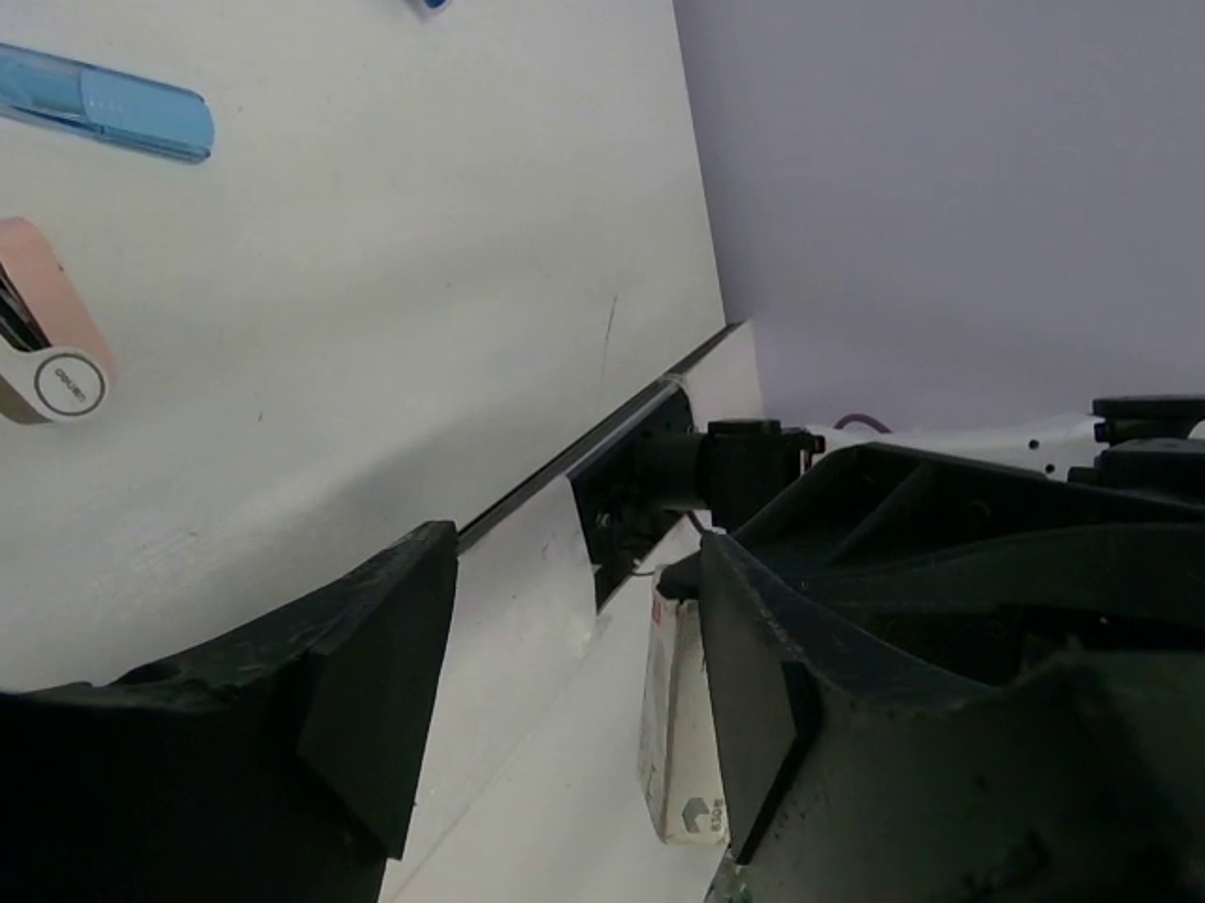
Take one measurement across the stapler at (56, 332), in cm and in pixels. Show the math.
Physical span ≈ 5.4 cm
Opposite edges: (56, 260), (56, 422)
Span in the image = 422 - 260 = 162 px
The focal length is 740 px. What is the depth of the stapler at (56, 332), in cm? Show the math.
Depth = focal length · physical span / span in the image = 740 · 5.4 / 162 = 24.7 cm
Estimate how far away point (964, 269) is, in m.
0.700
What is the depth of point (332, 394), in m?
0.365
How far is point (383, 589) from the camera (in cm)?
10.5
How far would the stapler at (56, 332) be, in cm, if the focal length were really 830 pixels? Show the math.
Depth = focal length · physical span / span in the image = 830 · 5.4 / 162 = 27.7 cm
